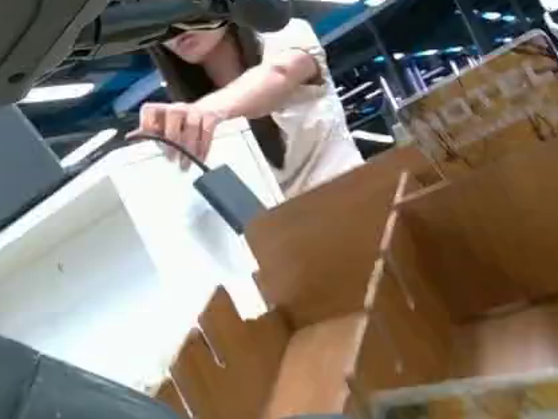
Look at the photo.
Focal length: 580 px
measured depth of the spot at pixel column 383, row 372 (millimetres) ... 167
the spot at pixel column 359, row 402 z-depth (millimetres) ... 155
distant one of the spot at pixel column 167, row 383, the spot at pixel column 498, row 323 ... spot at pixel column 167, row 383
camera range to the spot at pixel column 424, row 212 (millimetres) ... 202
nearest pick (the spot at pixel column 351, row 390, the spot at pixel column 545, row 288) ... spot at pixel column 351, row 390
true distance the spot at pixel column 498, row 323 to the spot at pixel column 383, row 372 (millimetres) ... 56
